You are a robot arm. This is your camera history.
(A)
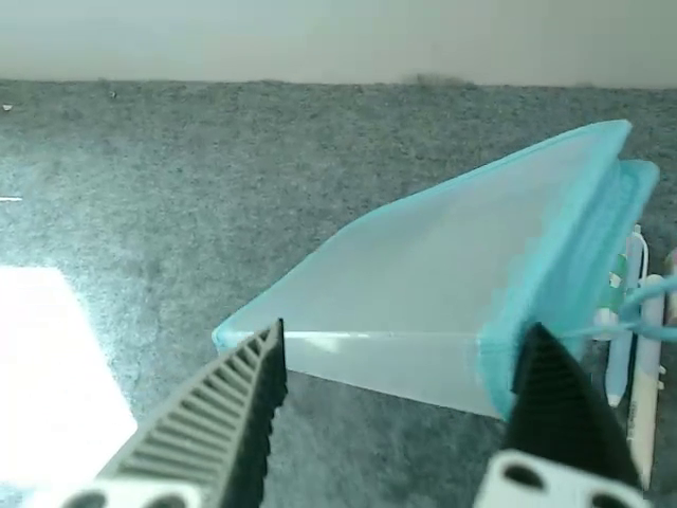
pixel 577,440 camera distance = 3.2 inches.
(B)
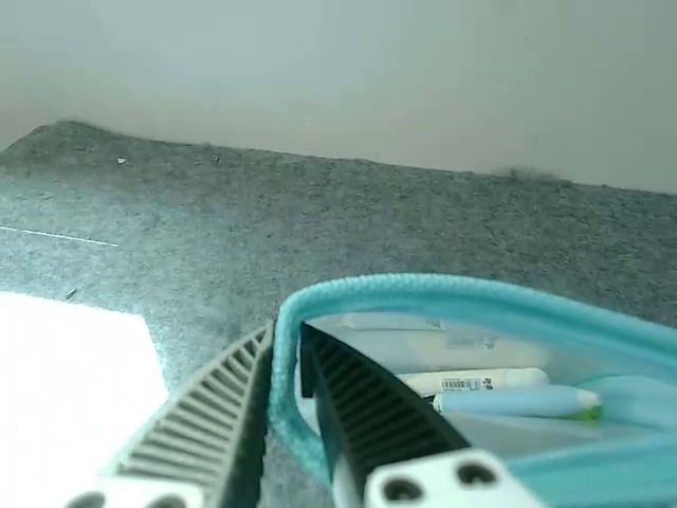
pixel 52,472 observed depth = 10.7 inches.
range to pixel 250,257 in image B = 16.7 inches.
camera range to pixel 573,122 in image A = 15.0 inches.
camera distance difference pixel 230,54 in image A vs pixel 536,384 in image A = 14.0 inches.
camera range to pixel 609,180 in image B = 19.9 inches.
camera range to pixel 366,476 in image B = 3.0 inches.
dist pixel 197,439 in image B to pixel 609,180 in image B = 21.0 inches.
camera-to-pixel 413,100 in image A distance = 15.9 inches.
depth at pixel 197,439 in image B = 3.3 inches.
